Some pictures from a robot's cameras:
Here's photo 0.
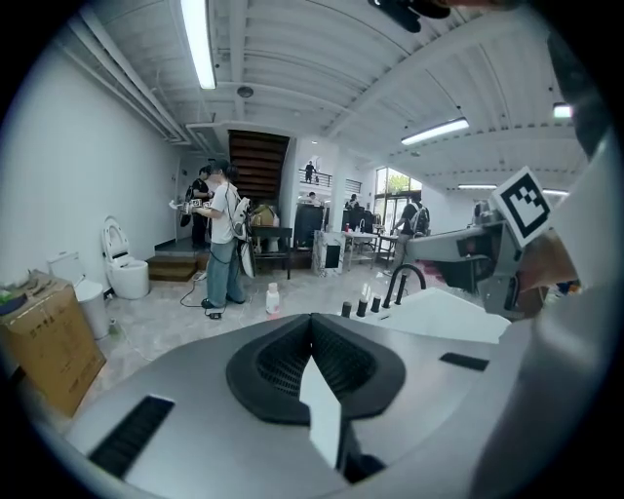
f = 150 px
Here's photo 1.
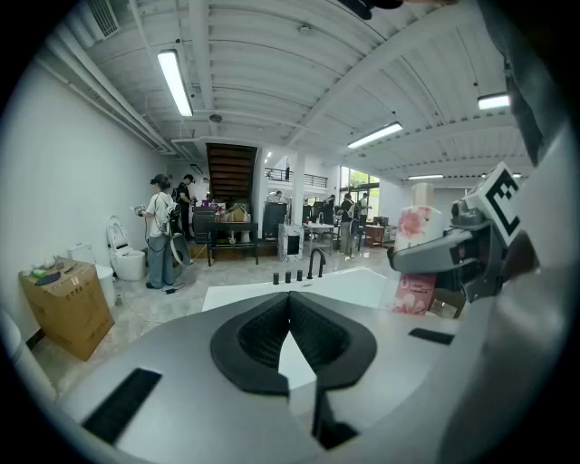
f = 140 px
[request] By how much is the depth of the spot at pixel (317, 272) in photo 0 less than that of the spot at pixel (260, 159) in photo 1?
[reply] 0.45 m
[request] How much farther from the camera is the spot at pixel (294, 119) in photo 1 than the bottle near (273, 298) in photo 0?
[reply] 1.57 m
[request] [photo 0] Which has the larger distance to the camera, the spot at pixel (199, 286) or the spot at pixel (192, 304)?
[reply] the spot at pixel (199, 286)
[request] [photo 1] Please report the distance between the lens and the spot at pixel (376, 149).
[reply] approx. 2.72 m
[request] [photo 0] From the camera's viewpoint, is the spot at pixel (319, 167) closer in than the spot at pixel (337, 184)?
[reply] no
